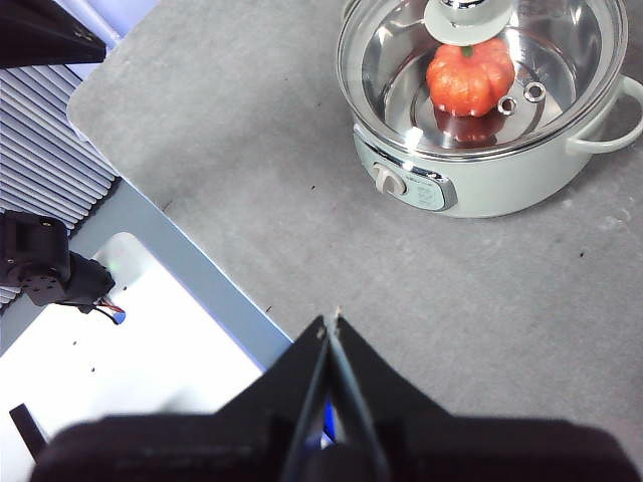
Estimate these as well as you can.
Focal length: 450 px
Query: What's the distance from my viewpoint to the pot located at (482,191) (cm)? Number only.
Result: 40.4
Query: What's the distance to the lid located at (563,51) from the camera position (cm)? Number only.
Result: 45.4
Query: Less than 90 cm from the camera: is that where the white platform located at (130,362) is? Reply YES or NO.
Result: YES
Query: I want to know how far the spot at (402,426) is from the camera. [cm] Number only.
Result: 6.1
Query: Please report the distance between the lens and the spot at (509,155). [cm] Number only.
Result: 36.0
